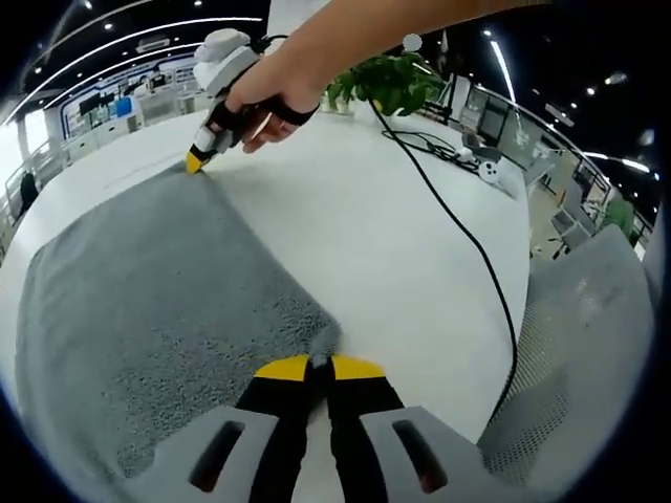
Prompt: If I'm looking through this camera, how far away is the white table located at column 367, row 210? (Unit: cm) A rough figure will do. Digits only.
Response: 25

Prompt: Please report the distance between the lens and the grey towel located at column 147, row 283. (Unit: cm) A rough figure will do. Digits only.
Response: 13

Prompt: Which one is closer up, the green plant located at column 393, row 84 or point column 453, row 327?
Response: point column 453, row 327

Prompt: Does the camera see point column 482, row 159 at a greater distance than point column 396, row 305? Reply YES or NO.
Response: YES

Prompt: Which has more distance from the camera: point column 298, row 165 or point column 319, row 140?
Response: point column 319, row 140

Prompt: Camera distance of point column 220, row 202? (Unit: cm) A rough figure will do. Digits only.
Response: 22

